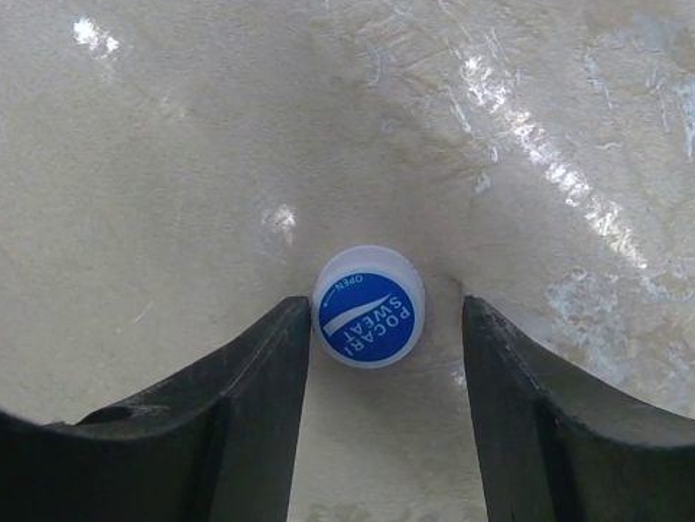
<question>In this photo, does point (607, 49) lie less than 6 centimeters from the point the shot was taken from?</question>
<answer>no</answer>
<question>Could you work out the distance between point (607, 49) and point (666, 220)? Answer in centimetres. Reply in plain English.</question>
<answer>Just about 4.8 centimeters.</answer>
<question>Point (679, 136) is how far from the camera? Answer in centimetres. Reply in plain English.</question>
<answer>13.9 centimeters or so.</answer>
<question>Camera-to-point (676, 156) range? Answer in centimetres. Reply in plain English.</question>
<answer>Somewhere near 14.0 centimeters.</answer>
<question>Find the real distance, not the image one, between point (158, 93) and point (679, 136). Answer in centimetres. Reply in plain English.</question>
<answer>About 13.5 centimeters apart.</answer>
<question>in the picture how much farther away point (314, 385) is than point (666, 220)
Answer in centimetres. Reply in plain English.</question>
<answer>Looks like 2.4 centimeters.</answer>
<question>Camera distance of point (158, 93)? Answer in centimetres. Reply in plain English.</question>
<answer>I'd estimate 14.9 centimeters.</answer>
<question>Next, the distance between point (676, 156) and point (468, 214). Answer in centimetres. Reply in plain English.</question>
<answer>Roughly 5.6 centimeters in a straight line.</answer>
